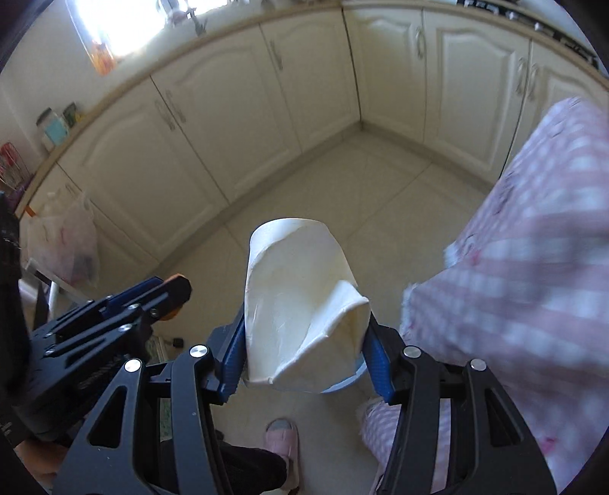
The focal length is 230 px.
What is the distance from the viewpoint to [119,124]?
517 millimetres

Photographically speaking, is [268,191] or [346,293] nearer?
[346,293]

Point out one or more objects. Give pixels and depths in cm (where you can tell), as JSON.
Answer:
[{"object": "crushed white paper cup", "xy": [301, 305], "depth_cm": 10.0}, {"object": "plastic bag", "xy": [65, 236]}, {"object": "pink slipper", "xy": [282, 438], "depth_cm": 51.3}]

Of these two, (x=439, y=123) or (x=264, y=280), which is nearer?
(x=264, y=280)

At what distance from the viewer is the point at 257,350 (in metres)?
0.09

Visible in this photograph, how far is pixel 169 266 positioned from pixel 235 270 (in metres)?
0.38

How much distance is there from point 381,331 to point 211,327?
0.87m

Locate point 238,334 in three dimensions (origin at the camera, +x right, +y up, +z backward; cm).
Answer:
(-2.7, -3.6, -8.9)

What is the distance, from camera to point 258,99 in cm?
79.0

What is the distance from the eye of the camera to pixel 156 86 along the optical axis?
0.52m

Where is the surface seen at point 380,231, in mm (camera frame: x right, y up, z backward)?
(295, 61, -871)

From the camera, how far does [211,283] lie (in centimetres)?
92.9

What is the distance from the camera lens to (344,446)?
504 millimetres

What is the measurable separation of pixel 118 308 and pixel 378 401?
20.39 inches

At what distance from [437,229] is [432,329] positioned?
72.6 centimetres

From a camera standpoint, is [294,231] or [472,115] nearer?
[294,231]

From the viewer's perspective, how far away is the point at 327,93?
0.96m

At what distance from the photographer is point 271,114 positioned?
87.1cm
